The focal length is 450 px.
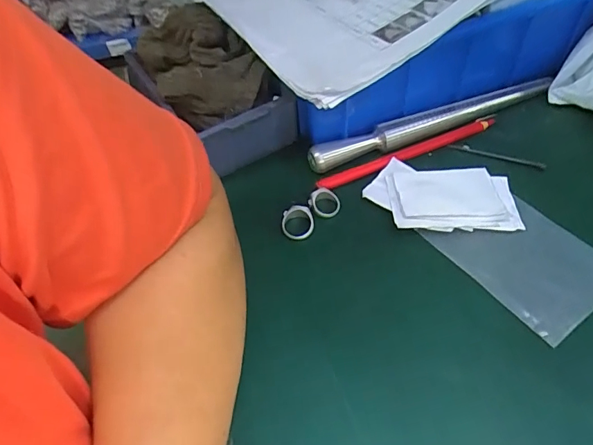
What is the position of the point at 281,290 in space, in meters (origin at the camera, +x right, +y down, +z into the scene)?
(-0.010, 0.047, 0.310)

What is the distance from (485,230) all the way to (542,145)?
108mm

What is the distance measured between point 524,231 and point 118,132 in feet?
0.887

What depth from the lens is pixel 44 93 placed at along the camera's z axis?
6.13 inches

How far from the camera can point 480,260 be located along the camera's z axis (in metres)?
0.301

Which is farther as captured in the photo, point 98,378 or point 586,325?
point 586,325

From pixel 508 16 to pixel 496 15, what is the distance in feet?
0.053

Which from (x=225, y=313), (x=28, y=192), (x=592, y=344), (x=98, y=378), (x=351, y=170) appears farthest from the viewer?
(x=351, y=170)

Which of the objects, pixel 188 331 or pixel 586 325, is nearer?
pixel 188 331

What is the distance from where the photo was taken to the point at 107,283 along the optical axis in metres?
0.211

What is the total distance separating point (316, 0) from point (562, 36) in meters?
0.212

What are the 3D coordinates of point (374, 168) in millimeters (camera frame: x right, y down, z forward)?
(62, -43, 359)

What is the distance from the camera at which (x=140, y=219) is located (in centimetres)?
20.1

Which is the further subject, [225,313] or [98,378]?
[225,313]

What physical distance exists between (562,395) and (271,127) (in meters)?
0.258

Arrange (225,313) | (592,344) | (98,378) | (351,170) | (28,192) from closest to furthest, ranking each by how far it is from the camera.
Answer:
1. (28,192)
2. (98,378)
3. (225,313)
4. (592,344)
5. (351,170)

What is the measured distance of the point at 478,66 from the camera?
1.237 feet

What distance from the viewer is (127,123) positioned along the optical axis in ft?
0.621

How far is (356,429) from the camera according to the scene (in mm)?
248

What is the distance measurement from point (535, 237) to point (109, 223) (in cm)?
27.3

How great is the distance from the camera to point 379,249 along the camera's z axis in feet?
1.038

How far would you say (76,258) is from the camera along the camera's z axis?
0.609ft

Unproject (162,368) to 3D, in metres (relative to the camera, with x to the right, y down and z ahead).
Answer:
(-0.063, 0.068, 0.211)
